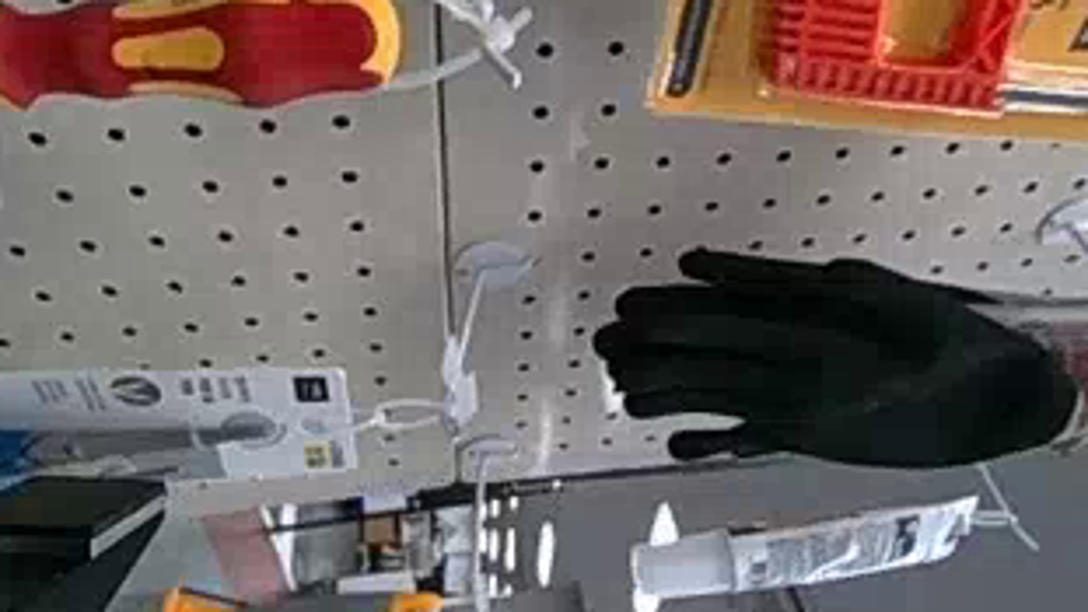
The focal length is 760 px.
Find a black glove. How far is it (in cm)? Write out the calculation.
Location: (841, 351)
Endpoints: (599, 353), (1060, 369)
Size in pixels = √((1060 - 599)² + (369 - 353)²) = 461 px
True size ≈ 19.0 cm
Distance from the camera = focal length · true size / size in pixels = 760 · 19.0 / 461 = 31.3 cm
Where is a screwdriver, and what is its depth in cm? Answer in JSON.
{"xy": [257, 40], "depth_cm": 17.5}
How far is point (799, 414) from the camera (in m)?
0.32
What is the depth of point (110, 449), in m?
0.29
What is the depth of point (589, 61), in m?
0.31
